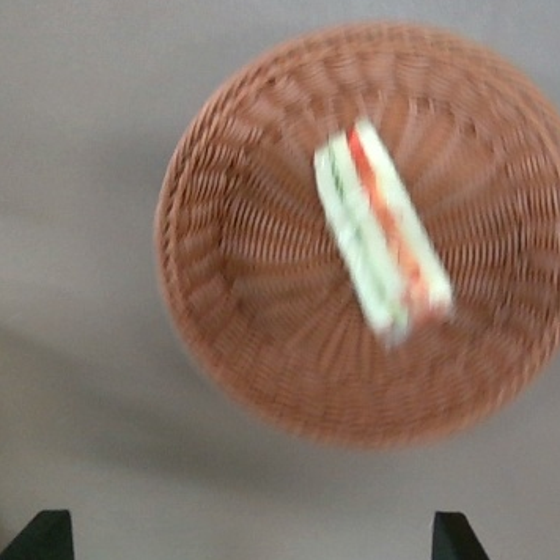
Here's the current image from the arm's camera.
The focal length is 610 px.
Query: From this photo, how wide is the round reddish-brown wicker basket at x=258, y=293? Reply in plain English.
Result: Somewhere near 29 cm.
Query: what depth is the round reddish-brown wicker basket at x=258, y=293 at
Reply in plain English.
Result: It's 47 cm away.
